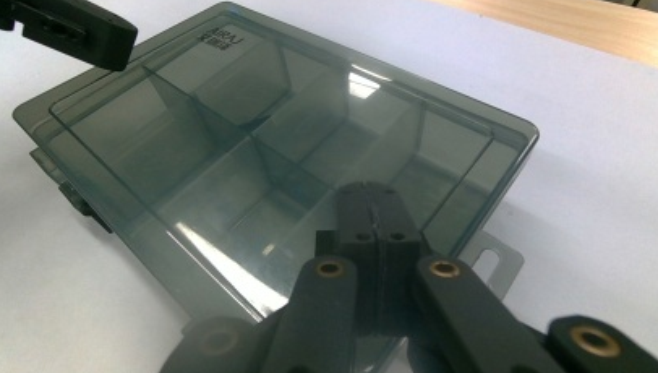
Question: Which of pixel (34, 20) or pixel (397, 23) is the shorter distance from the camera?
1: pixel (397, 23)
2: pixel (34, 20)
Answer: 2

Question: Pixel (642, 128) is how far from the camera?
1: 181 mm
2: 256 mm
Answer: 1

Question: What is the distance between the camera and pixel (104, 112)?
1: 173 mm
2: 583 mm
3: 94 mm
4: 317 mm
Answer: 1

